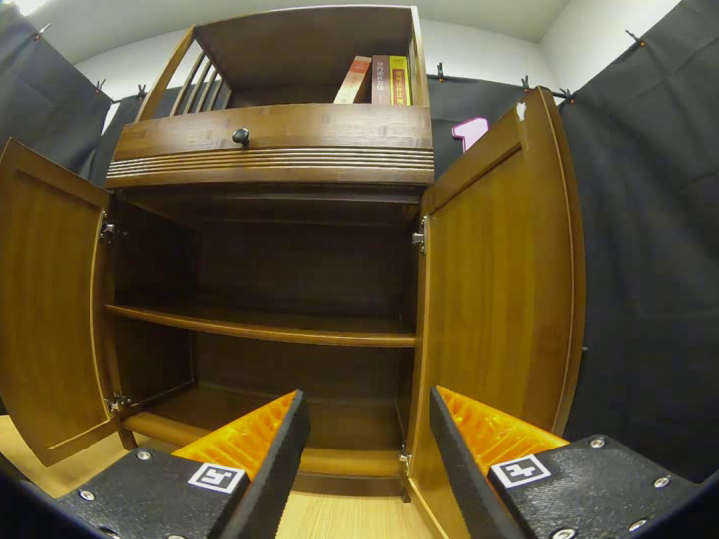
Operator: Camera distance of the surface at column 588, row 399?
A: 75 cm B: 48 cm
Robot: A
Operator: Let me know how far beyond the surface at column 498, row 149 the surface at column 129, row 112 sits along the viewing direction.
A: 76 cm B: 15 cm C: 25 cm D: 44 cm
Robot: A
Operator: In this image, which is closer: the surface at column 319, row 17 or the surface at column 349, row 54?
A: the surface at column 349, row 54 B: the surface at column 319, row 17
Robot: B
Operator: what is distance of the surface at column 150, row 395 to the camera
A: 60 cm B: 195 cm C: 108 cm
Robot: A
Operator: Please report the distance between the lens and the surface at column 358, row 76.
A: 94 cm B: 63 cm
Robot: B
